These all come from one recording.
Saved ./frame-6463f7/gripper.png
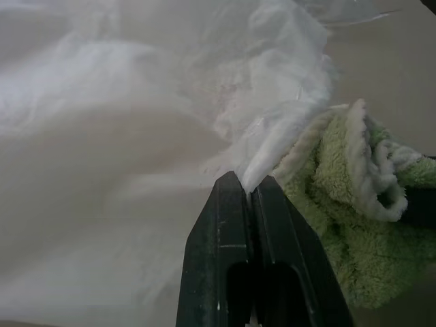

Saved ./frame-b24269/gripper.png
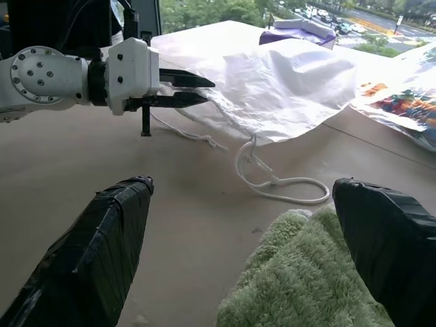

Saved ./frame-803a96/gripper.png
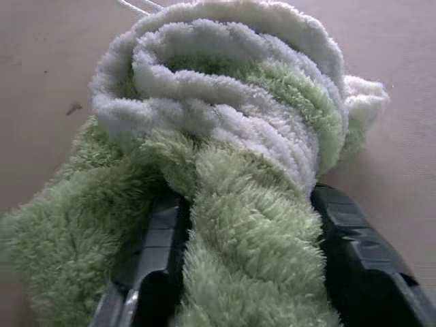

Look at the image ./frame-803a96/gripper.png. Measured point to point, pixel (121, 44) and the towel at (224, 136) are forty-five millimetres apart.
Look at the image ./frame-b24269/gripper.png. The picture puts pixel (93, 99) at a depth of two hundred seventy-one millimetres.
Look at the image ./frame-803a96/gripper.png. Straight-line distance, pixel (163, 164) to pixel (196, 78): twenty-five millimetres.
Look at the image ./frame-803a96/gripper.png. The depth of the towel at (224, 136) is sixty-six millimetres.
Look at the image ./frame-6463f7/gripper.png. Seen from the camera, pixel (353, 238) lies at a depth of one hundred eighteen millimetres.
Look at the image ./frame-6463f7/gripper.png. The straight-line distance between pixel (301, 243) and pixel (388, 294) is eighty-six millimetres.
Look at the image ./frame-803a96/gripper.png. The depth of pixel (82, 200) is seventy-four millimetres.
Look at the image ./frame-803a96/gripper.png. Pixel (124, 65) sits eighty millimetres from the camera.
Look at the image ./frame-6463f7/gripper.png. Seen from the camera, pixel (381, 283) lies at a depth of one hundred fifteen millimetres.
